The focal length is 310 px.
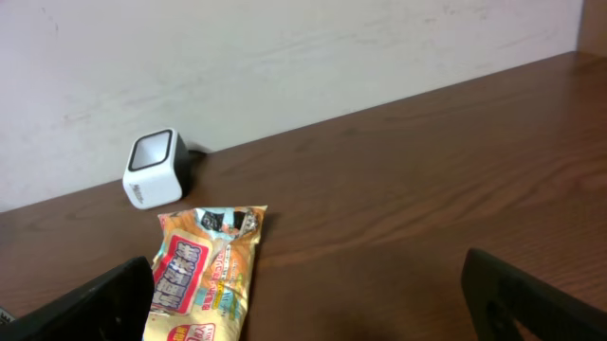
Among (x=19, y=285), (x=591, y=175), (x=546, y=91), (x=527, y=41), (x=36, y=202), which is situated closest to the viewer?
(x=591, y=175)

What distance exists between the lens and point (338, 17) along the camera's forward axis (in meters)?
0.512

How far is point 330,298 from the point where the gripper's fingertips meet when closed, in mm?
194

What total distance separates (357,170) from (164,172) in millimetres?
287

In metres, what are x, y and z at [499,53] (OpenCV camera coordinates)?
(0.363, -0.212, 0.557)

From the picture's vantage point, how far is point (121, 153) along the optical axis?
24.04 inches

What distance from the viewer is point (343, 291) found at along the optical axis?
27.3 centimetres

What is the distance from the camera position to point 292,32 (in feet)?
1.704

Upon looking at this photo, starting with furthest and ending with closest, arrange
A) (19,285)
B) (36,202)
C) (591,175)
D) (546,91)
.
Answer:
(36,202) → (546,91) → (19,285) → (591,175)

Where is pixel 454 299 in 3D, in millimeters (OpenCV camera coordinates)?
(121, 102, 239)

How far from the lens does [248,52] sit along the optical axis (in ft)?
1.741

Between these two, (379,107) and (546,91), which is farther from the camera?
(379,107)

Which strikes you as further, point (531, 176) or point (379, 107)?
point (379, 107)

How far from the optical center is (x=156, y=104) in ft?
1.861

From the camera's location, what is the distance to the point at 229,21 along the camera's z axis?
50.5cm

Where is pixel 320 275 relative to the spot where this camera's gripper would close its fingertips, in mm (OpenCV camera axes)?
(19, 67, 200)

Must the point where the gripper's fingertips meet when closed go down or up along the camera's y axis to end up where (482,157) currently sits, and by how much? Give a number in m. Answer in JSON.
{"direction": "up", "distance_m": 0.049}

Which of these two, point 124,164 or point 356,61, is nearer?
point 356,61

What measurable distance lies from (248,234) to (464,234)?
0.215m

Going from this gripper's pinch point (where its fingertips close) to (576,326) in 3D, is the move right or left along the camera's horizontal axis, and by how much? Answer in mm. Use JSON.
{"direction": "right", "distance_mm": 51}

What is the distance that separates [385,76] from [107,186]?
58.8 cm

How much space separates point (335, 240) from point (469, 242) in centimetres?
12.7

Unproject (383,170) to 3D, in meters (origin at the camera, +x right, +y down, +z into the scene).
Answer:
(0.110, 0.001, 0.410)

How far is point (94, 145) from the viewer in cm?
60.0

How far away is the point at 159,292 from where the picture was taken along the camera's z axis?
26.7 cm

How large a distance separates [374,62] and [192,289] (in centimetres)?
46.7

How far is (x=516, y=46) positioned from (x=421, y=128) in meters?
0.271
